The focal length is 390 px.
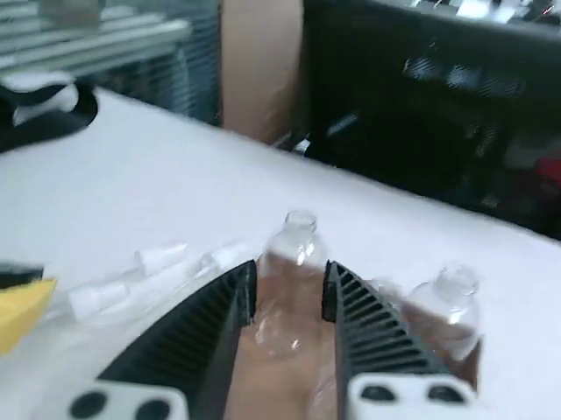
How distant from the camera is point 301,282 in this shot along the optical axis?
0.242 meters

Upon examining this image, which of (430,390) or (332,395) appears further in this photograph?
(332,395)

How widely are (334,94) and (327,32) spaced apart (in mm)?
94

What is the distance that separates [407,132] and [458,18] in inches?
6.83

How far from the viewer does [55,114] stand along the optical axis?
497 millimetres

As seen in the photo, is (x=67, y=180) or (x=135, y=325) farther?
(x=67, y=180)

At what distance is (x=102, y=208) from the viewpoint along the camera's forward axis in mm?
386

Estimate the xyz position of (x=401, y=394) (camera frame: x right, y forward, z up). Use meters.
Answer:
(0.022, 0.076, -0.035)

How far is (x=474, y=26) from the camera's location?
443mm

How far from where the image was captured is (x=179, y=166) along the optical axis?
0.464 m

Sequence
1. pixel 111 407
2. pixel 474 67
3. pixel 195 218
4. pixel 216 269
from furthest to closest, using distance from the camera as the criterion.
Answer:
pixel 474 67 > pixel 195 218 > pixel 216 269 > pixel 111 407

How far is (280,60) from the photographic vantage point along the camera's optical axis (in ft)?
4.918

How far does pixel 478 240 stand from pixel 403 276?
0.118 meters

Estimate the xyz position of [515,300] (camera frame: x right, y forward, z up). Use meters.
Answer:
(0.211, 0.366, -0.083)

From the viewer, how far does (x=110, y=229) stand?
0.365 metres

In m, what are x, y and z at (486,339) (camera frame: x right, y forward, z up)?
(0.164, 0.328, -0.107)

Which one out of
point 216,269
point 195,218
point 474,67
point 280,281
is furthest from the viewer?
point 474,67

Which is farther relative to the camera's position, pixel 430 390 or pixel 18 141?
pixel 18 141

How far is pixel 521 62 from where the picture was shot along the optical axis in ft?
1.448

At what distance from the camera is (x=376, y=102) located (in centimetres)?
58.4

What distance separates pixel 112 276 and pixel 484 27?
452 millimetres

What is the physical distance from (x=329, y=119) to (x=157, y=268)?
41.9cm

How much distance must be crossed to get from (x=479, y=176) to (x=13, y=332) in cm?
57.1
